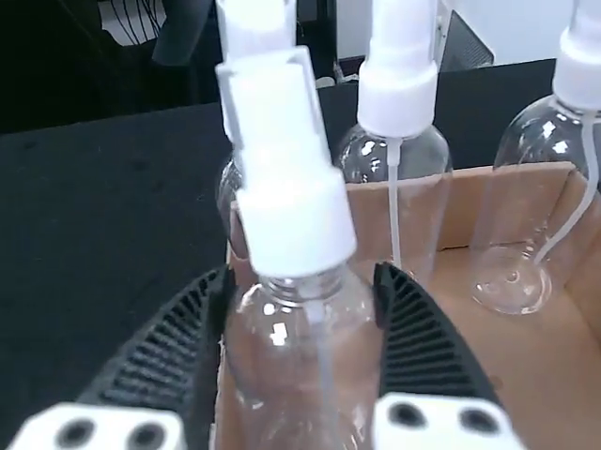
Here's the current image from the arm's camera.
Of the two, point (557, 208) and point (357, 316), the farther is point (557, 208).
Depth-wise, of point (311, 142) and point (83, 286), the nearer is point (311, 142).
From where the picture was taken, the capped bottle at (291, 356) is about 0.11 m away.
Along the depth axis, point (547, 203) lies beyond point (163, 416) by 0.08 m.
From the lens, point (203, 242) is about 0.25 m away.
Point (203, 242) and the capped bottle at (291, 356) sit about 0.16 m from each other.
